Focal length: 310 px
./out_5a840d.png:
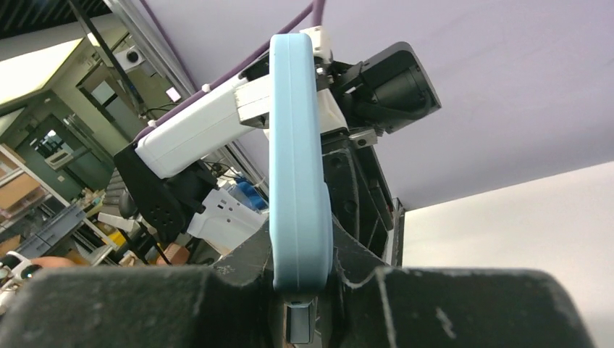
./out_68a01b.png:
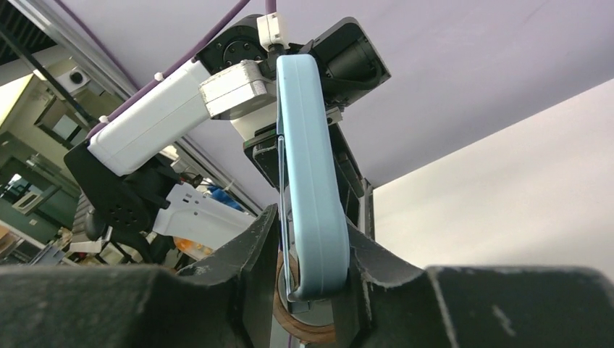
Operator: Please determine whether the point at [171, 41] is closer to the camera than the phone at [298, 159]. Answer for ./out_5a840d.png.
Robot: no
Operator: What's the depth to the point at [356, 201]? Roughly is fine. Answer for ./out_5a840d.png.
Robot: Somewhere near 21 cm.
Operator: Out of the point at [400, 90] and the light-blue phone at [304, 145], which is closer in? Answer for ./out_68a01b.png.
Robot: The light-blue phone at [304, 145], it seems.
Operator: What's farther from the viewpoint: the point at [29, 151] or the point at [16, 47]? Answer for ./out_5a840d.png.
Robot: The point at [29, 151] is the farther one.
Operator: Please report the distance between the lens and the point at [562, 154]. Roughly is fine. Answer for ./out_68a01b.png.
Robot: Approximately 46 cm.
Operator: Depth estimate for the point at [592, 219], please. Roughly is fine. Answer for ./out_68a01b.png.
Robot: It's about 37 cm away.
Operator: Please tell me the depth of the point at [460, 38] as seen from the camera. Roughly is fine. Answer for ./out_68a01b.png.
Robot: 54 cm or so.
